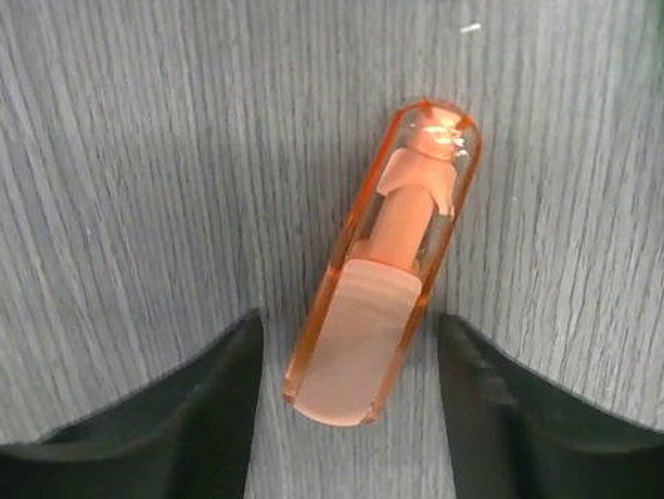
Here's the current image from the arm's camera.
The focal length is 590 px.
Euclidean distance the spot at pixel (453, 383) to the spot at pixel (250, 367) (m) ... 0.043
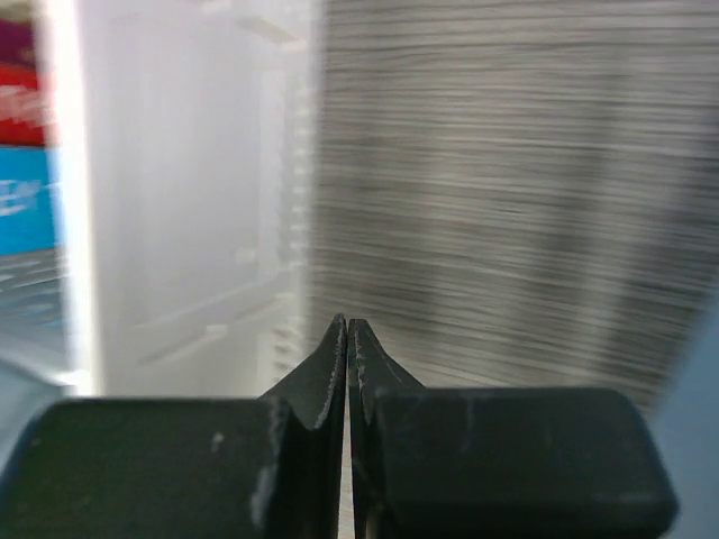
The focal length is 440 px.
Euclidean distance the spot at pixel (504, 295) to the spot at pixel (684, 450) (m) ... 0.069
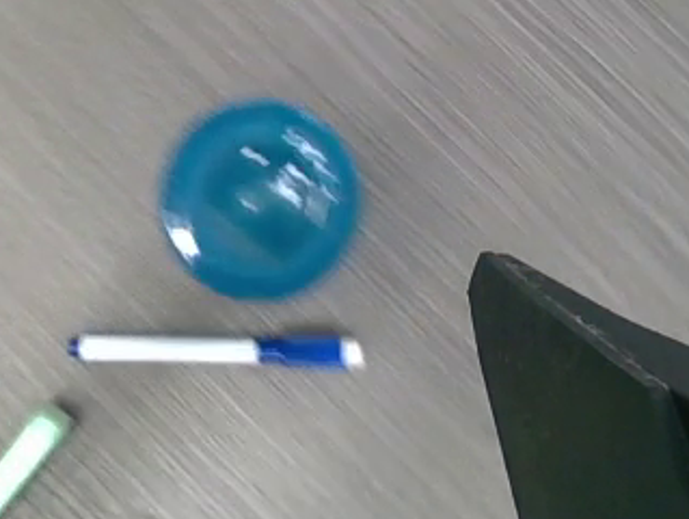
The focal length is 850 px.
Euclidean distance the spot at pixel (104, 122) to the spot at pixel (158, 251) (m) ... 0.056
